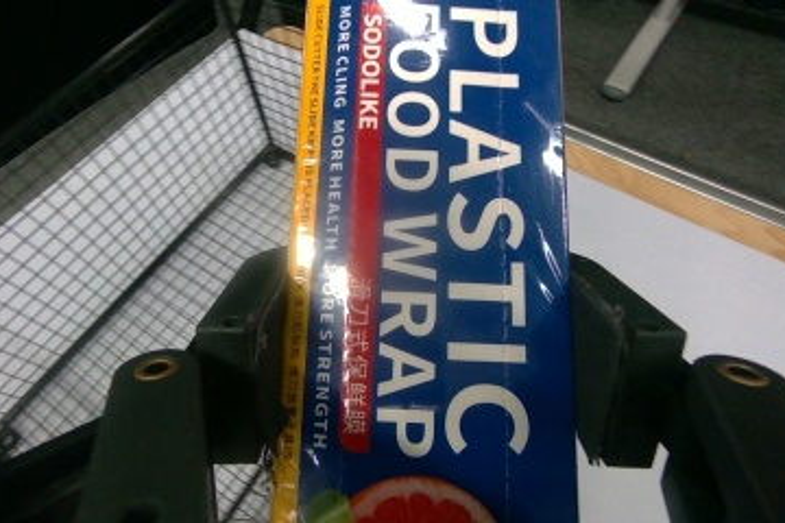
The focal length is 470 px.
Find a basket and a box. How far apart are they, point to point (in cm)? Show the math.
Basket: pixel (70, 251), depth ≈ 39.4 cm
Box: pixel (452, 251), depth ≈ 8.7 cm
Gap across the image ≈ 26.4 cm
Depth gap = 39.4 − 8.7 = 30.7 cm
Distance = √(gap across the image² + depth gap²) = √(26.4² + 30.7²) = 40.5 cm
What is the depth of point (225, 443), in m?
0.070
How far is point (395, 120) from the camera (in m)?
0.093
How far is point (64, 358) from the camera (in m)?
0.349
